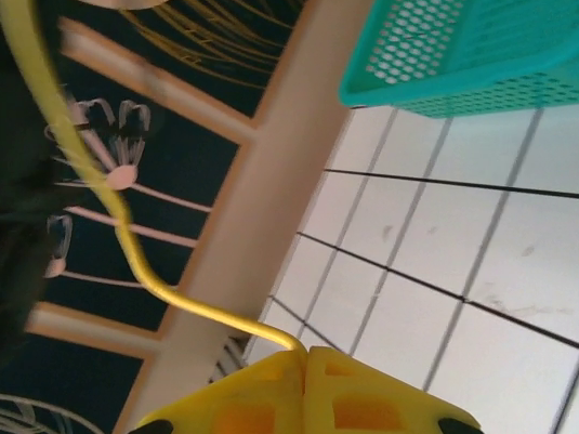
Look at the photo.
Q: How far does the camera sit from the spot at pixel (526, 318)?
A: 30.2 cm
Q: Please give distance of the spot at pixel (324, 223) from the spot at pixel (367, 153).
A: 10.9 cm
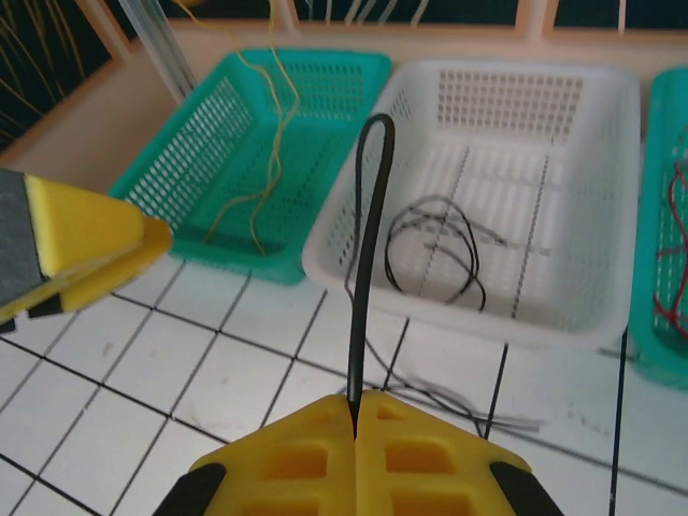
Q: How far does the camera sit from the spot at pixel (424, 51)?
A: 58.9 cm
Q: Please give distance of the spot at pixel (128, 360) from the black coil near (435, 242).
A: 37.7 cm
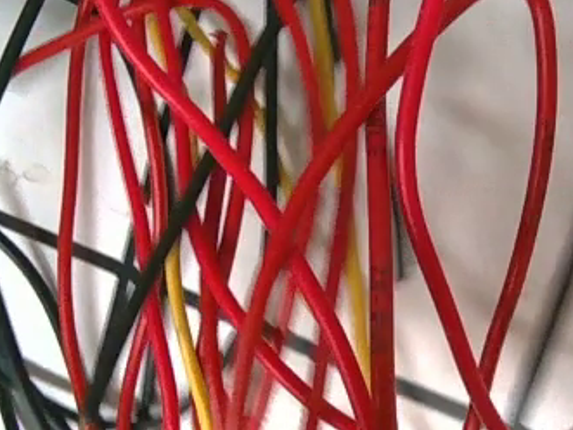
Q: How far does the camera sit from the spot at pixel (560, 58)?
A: 13.2 cm
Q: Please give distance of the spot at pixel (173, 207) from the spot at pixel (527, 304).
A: 7.7 cm
